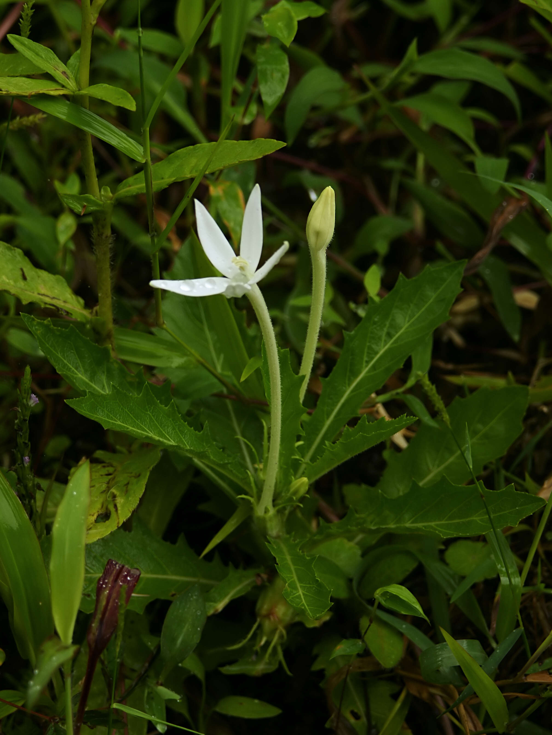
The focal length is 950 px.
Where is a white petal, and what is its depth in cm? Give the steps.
Pixel: (252, 230)
Edges: (251, 271), (255, 184)
Span in pixels = sqrt((255 - 251)**2 + (271 - 184)**2) = 87 px
True span ~ 3.1 cm
Depth = focal length * true span / span in pixels = 950 * 3.1 / 87 = 33.9 cm
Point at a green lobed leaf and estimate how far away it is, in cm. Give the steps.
Pixel: (438, 510)
Edges: (319, 532), (541, 503)
Span in pixels = sqrt((541 - 319)**2 + (532 - 503)**2) = 224 px
True span ~ 9.0 cm
Depth = focal length * true span / span in pixels = 950 * 9.0 / 224 = 38.2 cm
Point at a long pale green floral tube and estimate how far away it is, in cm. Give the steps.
Pixel: (274, 398)
Edges: (254, 284), (271, 509)
Span in pixels = sqrt((271 - 254)**2 + (509 - 284)**2) = 226 px
True span ~ 8.4 cm
Depth = focal length * true span / span in pixels = 950 * 8.4 / 226 = 35.3 cm
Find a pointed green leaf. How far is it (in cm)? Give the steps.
Pixel: (380, 348)
Edges: (304, 450), (460, 261)
Span in pixels = sqrt((460 - 304)**2 + (450 - 261)**2) = 245 px
True span ~ 10.7 cm
Depth = focal length * true span / span in pixels = 950 * 10.7 / 245 = 41.5 cm
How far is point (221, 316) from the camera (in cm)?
40.7
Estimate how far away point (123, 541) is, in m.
0.40
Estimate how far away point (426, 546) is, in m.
0.42
